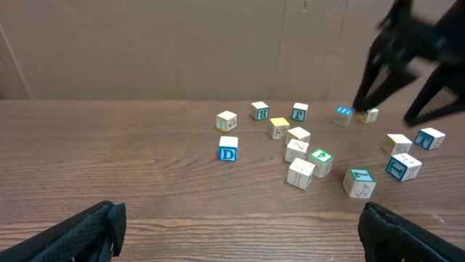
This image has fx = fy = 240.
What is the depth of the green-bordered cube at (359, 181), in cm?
33.9
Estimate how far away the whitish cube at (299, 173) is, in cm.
35.6
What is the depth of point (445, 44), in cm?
20.4
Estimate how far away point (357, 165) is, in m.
0.398
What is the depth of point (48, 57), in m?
0.569
